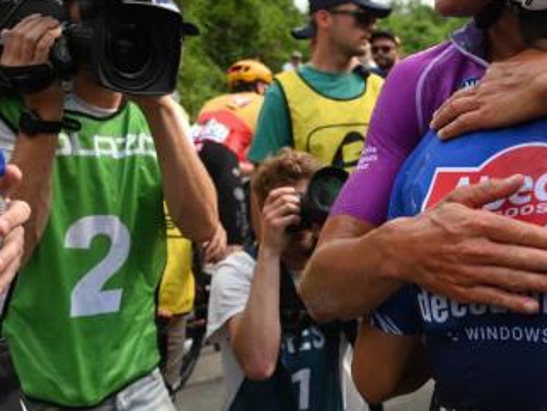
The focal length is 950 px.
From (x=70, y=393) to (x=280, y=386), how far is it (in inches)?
26.2

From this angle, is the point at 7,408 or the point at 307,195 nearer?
the point at 7,408

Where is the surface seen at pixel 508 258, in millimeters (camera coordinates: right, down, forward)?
(367, 83, 1465)

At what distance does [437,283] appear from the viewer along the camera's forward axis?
157cm

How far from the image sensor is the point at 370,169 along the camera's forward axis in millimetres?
1992

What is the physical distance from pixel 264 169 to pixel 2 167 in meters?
1.61

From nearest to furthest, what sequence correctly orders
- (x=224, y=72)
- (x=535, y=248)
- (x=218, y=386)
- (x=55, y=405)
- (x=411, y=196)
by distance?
(x=535, y=248)
(x=411, y=196)
(x=55, y=405)
(x=218, y=386)
(x=224, y=72)

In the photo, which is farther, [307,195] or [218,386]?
[218,386]

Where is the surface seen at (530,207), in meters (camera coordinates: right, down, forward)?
(0.41, 0.00, 1.49)

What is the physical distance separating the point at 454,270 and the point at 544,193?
0.63 ft

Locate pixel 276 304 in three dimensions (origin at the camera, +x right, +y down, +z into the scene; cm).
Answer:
(1, 32, 314)

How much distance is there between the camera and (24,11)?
103 inches

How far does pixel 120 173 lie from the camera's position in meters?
3.12

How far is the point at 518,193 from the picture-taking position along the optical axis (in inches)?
59.4

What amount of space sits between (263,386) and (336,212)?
1.35m

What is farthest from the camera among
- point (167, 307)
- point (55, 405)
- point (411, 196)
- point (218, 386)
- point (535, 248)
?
point (218, 386)

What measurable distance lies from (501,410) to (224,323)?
1.85 metres

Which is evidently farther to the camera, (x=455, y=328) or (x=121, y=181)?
(x=121, y=181)

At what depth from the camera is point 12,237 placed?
6.67 feet

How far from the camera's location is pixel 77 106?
3098mm

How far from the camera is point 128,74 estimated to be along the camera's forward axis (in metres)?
2.73

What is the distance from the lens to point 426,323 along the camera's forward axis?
169cm

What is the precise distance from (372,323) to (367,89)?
11.3 ft
